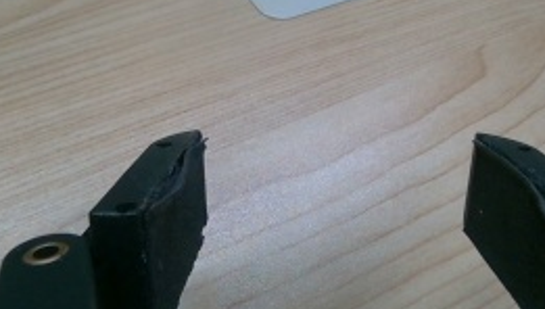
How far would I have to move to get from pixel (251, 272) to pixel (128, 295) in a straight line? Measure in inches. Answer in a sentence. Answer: The distance is about 2.2 in.
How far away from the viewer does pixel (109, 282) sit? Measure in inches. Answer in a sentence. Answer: Its depth is about 2.8 in.
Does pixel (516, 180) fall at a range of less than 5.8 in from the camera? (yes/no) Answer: yes
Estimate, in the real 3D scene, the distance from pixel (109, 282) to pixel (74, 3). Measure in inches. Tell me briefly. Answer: Estimated: 5.3 in.
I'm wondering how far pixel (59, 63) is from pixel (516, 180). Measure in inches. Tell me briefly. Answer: Roughly 5.5 in.
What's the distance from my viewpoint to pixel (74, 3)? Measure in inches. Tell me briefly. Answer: Close to 6.7 in.
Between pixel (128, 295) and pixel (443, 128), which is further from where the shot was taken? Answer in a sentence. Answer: It would be pixel (443, 128).
